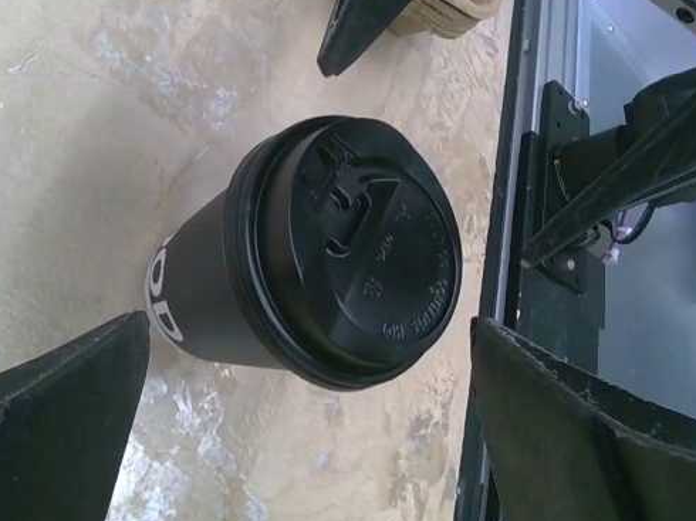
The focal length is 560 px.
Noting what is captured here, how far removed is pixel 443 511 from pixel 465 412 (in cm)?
6.3

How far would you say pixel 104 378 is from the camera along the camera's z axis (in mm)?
118

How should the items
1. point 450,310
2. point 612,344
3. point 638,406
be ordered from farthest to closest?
1. point 612,344
2. point 450,310
3. point 638,406

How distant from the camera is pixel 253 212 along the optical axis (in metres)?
0.153

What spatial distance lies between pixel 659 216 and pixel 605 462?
0.664 m

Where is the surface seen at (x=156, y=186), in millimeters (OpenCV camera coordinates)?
(-89, -35, 256)

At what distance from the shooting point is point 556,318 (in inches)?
17.86

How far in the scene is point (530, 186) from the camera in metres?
0.472

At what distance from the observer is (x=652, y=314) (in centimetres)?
57.8

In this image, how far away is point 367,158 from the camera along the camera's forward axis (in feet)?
0.579

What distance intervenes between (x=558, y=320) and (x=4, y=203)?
15.62 inches

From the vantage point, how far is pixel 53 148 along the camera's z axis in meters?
0.228

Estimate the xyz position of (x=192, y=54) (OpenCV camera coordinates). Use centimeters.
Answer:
(-8.1, -10.7, 28.2)

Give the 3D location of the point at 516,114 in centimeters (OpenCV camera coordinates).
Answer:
(15.1, -13.1, 49.3)

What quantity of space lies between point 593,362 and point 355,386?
368 mm

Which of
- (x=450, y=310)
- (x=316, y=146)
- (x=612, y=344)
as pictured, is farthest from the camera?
(x=612, y=344)

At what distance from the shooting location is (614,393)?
0.094 meters

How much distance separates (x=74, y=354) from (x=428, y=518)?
276 mm

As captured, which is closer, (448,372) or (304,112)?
(304,112)

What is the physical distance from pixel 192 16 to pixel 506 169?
286 mm

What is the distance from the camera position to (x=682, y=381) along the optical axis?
593 mm

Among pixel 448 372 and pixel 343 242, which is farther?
pixel 448 372

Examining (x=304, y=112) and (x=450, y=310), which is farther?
(x=304, y=112)
